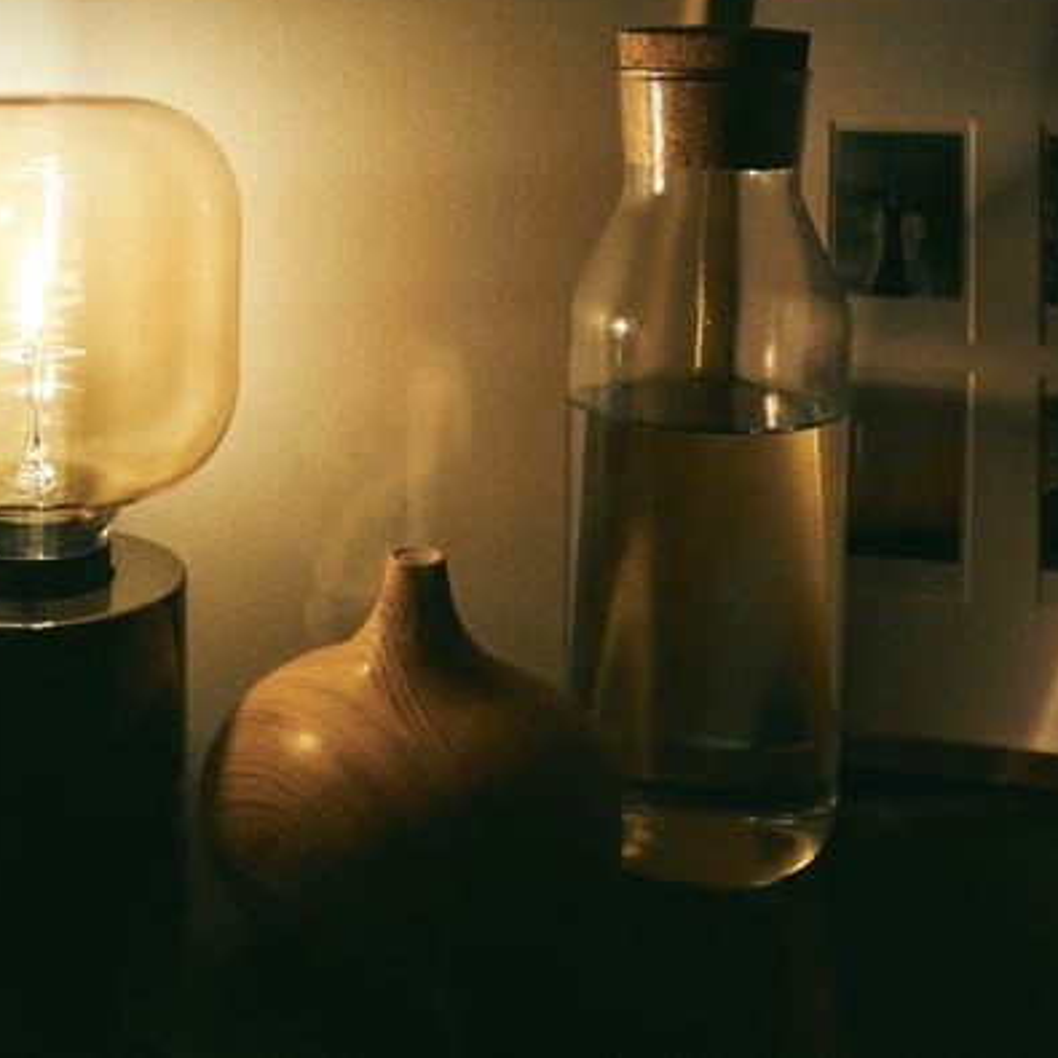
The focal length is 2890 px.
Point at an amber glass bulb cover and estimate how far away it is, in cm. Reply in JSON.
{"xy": [38, 312], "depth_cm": 97.0}
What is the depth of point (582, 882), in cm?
90.7
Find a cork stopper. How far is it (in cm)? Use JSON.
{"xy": [713, 97], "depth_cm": 94.4}
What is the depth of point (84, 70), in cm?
104.7
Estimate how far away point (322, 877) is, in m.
0.898
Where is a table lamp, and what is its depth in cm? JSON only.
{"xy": [33, 451], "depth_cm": 98.4}
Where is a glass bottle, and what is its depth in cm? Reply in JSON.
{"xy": [713, 464], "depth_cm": 96.3}
